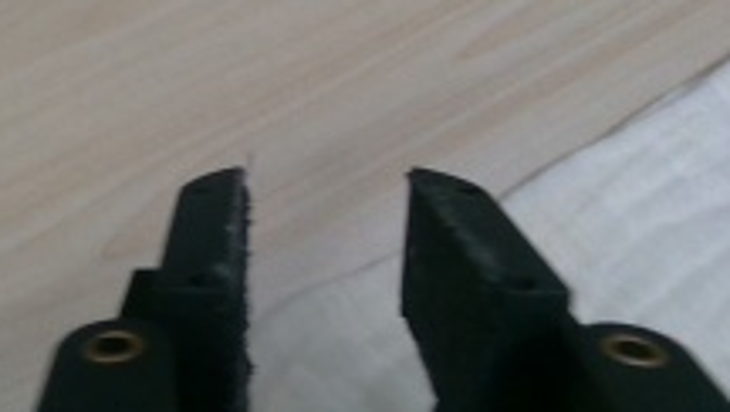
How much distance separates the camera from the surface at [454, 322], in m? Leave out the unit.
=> 0.089
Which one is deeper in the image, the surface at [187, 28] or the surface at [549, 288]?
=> surface at [187, 28]
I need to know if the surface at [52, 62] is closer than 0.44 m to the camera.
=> Yes.
